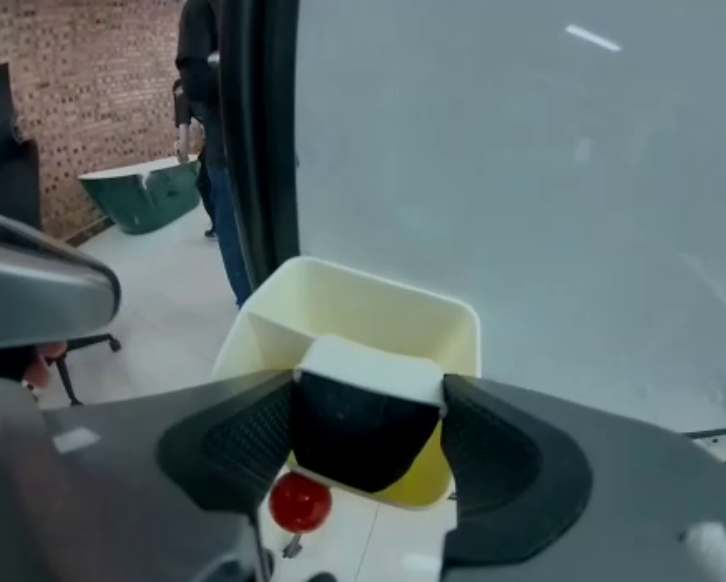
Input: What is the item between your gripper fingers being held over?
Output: It is held over a pale yellow open container.
Input: What's the depth to the pale yellow whiteboard box located at (371, 305)? Tell me briefly.
Output: Estimated at 0.149 metres.
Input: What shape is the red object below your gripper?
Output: It is round, like a ball.
Input: Calculate the distance from the pale yellow whiteboard box located at (371, 305) to the spot at (451, 105). Tell me briefly.
Output: Estimated: 0.111 metres.
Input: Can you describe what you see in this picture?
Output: Your gripper holds a black and white block over a pale yellow bin by a whiteboard, with a person and a green tub in the background.
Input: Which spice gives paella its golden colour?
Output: Saffron
Input: Checking: how far is the spot at (339, 203) from my camera right now? Tell me briefly.
Output: 0.122 metres, roughly.
Input: Which object, the spot at (206, 285) or the spot at (451, 105), has more distance to the camera? Tell me briefly.
Output: the spot at (206, 285)
